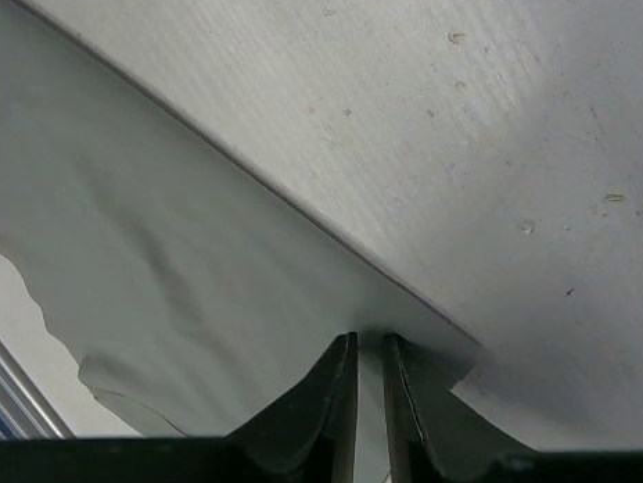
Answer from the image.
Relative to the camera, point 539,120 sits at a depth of 0.103 meters.
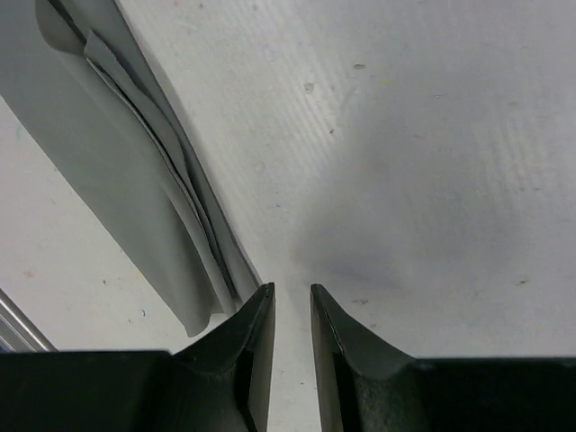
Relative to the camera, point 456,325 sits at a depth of 0.156 meters.
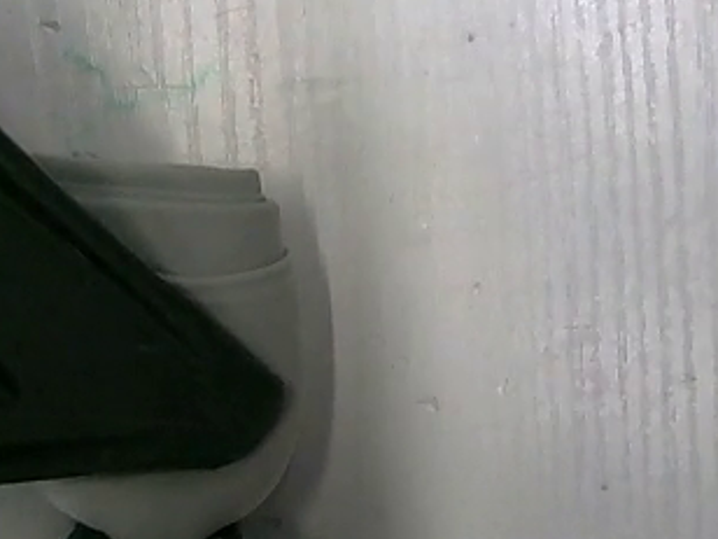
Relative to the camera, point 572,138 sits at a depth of 0.136 meters.
